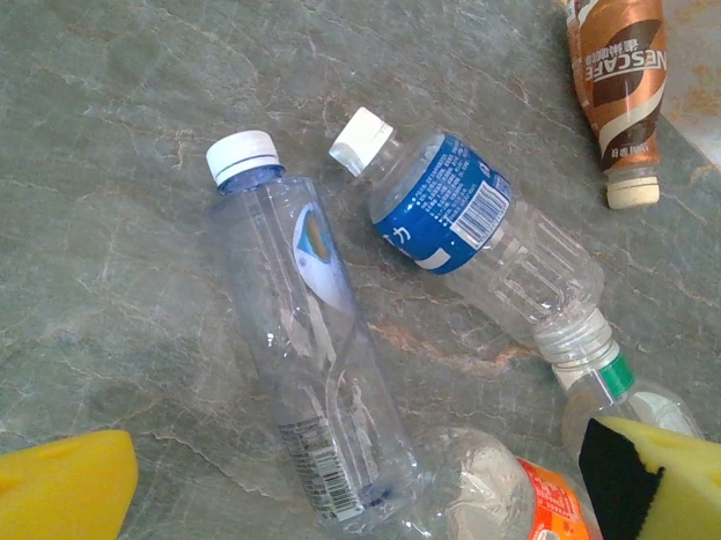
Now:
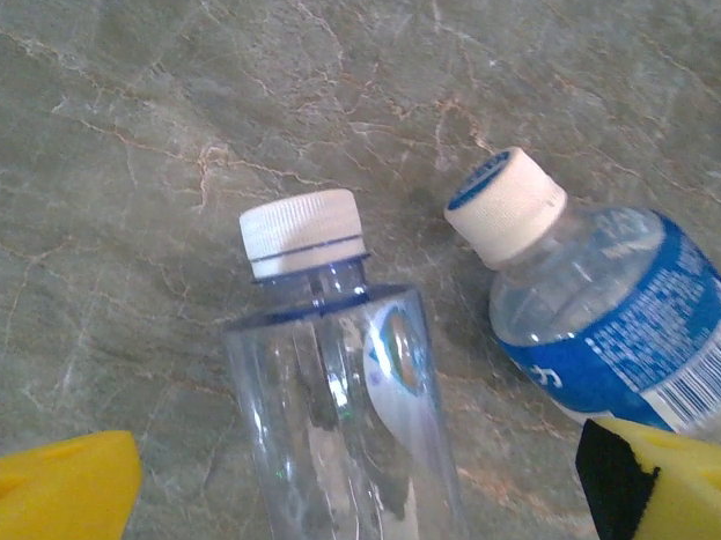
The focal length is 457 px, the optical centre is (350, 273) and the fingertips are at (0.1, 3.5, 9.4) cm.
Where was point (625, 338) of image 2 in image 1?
[431, 192]
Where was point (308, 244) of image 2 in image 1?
[246, 157]
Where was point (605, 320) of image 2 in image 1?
[418, 185]
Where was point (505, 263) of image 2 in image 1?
[366, 170]
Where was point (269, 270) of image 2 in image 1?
[225, 176]
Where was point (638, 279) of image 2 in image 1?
[431, 160]
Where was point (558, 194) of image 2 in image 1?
[387, 127]
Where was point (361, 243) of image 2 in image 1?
[277, 160]
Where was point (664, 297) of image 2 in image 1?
[446, 168]
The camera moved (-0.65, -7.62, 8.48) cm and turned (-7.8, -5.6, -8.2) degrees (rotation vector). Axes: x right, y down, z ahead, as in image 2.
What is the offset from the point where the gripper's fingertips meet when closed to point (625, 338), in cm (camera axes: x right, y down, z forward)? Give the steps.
Match in image 1: (431, 192)
Lens distortion: small
Without the rotation = (431, 192) rotated by (7.8, 5.6, 8.2) degrees = (498, 140)
Disparity in y = 140 - 338 = -198 px
Pixels from centre = 140 - 273 = -133 px
Depth = (focal length · move down - pixels from centre · move ahead) / disparity = (457 · (-7.62) - (-133) · 8.48) / (-198) = (-3482.34 - (-1127.84)) / (-198) = -2354.5 / (-198) = 11.9 cm
Right of the camera = (x - centre x) · depth / focal length = (625 - 350) · 11.9 / 457 = 7.2 cm
Down from the camera = (y - centre y) · depth / focal length = (338 - 273) · 11.9 / 457 = 1.7 cm
From the fingertips = (right, down, depth) - fingertips = (7.2, 1.7, 11.9) - (0.1, 3.5, 9.4) = (7.1, -1.8, 2.5) cm
Would the fingertips close on that exact spot? no
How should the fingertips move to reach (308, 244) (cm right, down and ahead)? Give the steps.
Match in image 1: (246, 157)
Lens distortion: small
Without the rotation = (246, 157) rotated by (7.8, 5.6, 8.2) degrees = (311, 79)
Disparity in y = 79 - 244 = -165 px
Pixels from centre = 79 - 273 = -194 px
Depth = (focal length · move down - pixels from centre · move ahead) / disparity = (457 · (-7.62) - (-194) · 8.48) / (-165) = (-3482.34 - (-1645.12)) / (-165) = -1837.22 / (-165) = 11.1 cm
Right of the camera = (x - centre x) · depth / focal length = (308 - 350) · 11.1 / 457 = -1.0 cm
Down from the camera = (y - centre y) · depth / focal length = (244 - 273) · 11.1 / 457 = -0.7 cm
From the fingertips = (right, down, depth) - fingertips = (-1.0, -0.7, 11.1) - (0.1, 3.5, 9.4) = (-1.1, -4.2, 1.7) cm
Would the fingertips close on that exact spot? no
